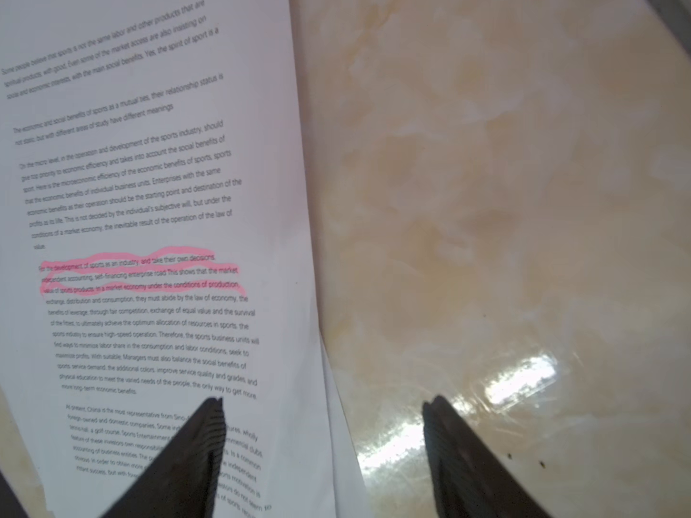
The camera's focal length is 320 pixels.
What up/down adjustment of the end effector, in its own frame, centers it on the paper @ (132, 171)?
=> 0.039 metres up
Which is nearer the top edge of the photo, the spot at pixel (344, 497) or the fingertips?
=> The fingertips
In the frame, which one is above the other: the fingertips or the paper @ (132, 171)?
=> The paper @ (132, 171)
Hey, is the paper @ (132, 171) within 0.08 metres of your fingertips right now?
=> No
